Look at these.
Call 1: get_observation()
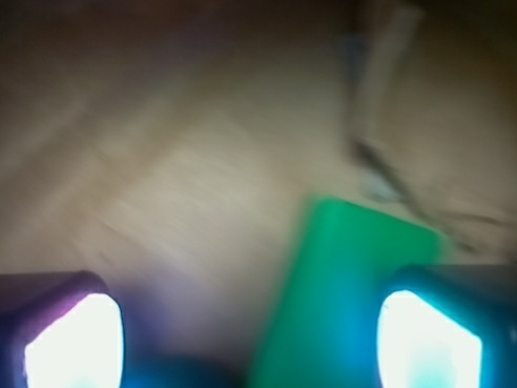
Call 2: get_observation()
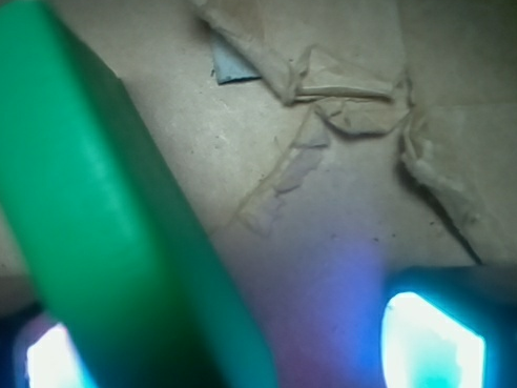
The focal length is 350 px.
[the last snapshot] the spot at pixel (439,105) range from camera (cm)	6.7
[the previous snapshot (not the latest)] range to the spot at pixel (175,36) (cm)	9.6
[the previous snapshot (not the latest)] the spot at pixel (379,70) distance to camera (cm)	9.7
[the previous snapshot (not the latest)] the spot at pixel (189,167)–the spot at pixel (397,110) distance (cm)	5.9
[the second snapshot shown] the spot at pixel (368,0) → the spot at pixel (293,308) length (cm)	6.3
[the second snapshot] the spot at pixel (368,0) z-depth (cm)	6.8
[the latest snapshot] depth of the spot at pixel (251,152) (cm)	6.6
